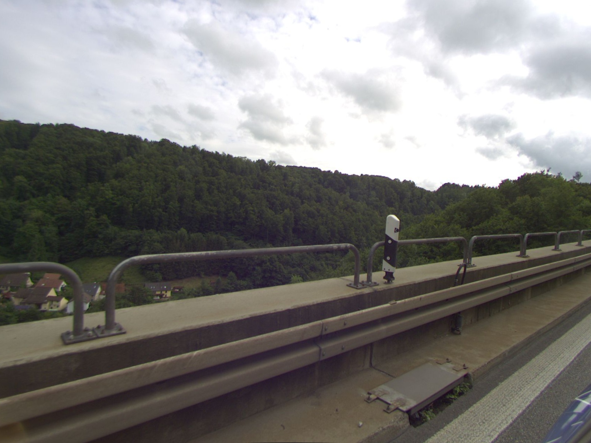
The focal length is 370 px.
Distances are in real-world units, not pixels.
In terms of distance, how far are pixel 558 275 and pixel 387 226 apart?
5328mm

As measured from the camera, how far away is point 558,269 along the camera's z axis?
714 centimetres

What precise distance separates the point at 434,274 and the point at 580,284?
7649 centimetres

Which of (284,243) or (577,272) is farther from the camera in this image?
(577,272)

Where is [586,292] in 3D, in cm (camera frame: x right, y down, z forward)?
(560, 132, 712)

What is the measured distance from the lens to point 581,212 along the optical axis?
80.2 m

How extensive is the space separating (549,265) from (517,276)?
153 cm

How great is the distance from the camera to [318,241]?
301 centimetres

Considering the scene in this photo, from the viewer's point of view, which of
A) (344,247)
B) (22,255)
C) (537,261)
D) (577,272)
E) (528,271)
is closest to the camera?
(22,255)

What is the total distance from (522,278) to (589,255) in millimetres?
4458

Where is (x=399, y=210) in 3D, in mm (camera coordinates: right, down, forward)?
(1031, -107, 3644)

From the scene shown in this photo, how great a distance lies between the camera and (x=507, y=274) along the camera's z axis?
17.1 ft

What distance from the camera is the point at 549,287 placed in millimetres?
7139

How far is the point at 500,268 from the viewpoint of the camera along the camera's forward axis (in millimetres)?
5439

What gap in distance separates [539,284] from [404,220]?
4665 mm

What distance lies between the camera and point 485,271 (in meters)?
5.08

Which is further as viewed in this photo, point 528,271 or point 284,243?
point 528,271

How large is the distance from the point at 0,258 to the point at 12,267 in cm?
6

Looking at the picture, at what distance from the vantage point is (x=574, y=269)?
7873mm

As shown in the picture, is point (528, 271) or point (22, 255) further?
point (528, 271)

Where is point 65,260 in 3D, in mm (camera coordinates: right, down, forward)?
(-1155, 188, 1841)

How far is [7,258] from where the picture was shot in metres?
1.71

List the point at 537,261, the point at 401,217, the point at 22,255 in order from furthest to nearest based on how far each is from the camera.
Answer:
the point at 537,261
the point at 401,217
the point at 22,255
